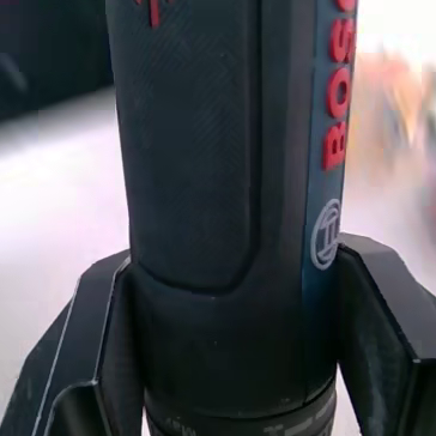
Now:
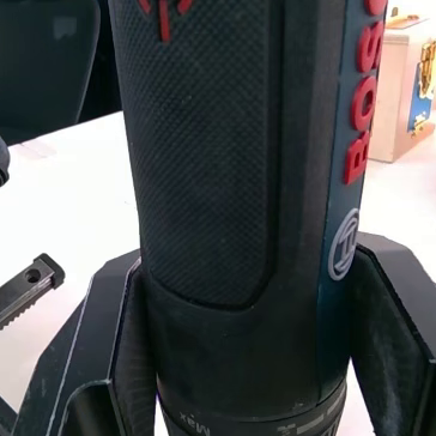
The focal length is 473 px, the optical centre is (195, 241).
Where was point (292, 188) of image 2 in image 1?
on the gripper
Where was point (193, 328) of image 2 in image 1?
on the gripper
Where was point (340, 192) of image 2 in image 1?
on the gripper
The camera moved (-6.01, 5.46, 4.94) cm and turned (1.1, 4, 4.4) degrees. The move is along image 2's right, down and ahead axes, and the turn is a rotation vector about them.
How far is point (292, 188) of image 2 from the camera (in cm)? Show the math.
Same point in image 1: it moves with the camera, so can't triangulate
Estimated depth ≈ 6.2 cm
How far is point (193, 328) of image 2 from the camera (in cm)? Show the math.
Same point in image 1: it moves with the camera, so can't triangulate
Estimated depth ≈ 7.5 cm
